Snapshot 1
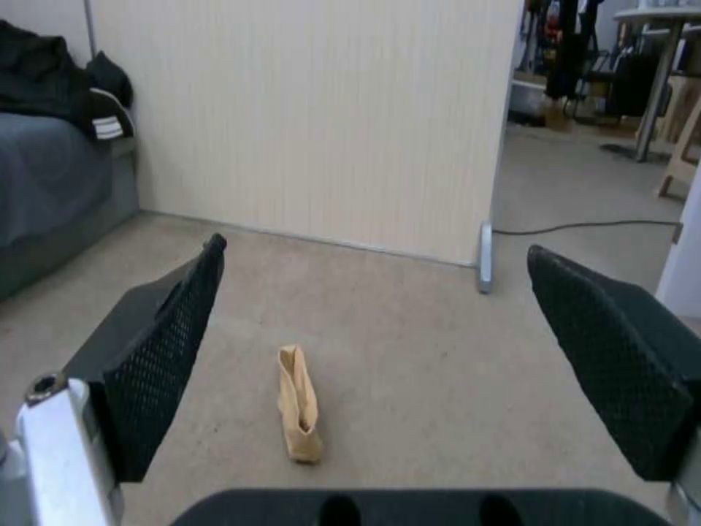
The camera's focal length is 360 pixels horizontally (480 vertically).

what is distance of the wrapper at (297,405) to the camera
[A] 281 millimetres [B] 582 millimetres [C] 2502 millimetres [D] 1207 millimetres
[B] 582 millimetres

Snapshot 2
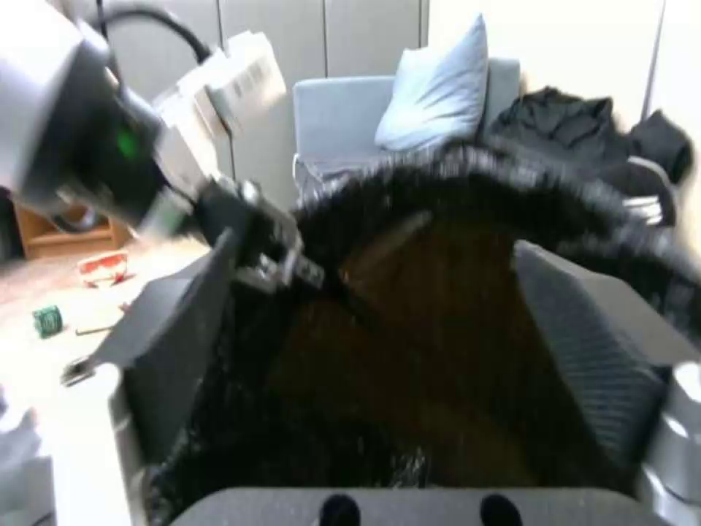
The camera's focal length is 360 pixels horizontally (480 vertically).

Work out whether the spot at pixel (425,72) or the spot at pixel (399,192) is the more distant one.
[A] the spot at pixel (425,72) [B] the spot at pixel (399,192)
[A] the spot at pixel (425,72)

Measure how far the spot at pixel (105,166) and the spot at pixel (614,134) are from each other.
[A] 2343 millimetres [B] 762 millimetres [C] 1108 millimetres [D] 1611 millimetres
[C] 1108 millimetres

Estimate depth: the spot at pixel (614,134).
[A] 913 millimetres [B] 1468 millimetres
[A] 913 millimetres

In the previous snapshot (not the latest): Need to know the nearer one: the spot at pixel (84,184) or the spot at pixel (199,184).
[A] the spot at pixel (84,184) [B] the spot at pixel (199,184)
[A] the spot at pixel (84,184)

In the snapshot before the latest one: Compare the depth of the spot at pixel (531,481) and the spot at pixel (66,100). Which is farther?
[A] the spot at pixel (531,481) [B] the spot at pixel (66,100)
[B] the spot at pixel (66,100)

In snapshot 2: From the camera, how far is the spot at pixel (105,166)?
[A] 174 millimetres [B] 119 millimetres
[A] 174 millimetres

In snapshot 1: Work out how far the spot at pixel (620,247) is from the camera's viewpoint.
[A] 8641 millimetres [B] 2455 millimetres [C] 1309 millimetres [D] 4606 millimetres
[C] 1309 millimetres

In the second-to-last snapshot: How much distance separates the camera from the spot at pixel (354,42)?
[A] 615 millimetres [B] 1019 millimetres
[B] 1019 millimetres

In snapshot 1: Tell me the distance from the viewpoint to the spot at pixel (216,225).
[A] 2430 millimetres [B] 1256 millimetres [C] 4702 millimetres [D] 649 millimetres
[B] 1256 millimetres

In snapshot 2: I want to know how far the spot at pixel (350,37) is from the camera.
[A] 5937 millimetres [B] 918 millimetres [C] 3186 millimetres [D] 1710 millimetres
[D] 1710 millimetres

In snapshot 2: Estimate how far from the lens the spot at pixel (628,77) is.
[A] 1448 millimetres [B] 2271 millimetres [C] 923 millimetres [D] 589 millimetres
[C] 923 millimetres

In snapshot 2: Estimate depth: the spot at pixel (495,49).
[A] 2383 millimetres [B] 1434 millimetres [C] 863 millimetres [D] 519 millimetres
[B] 1434 millimetres

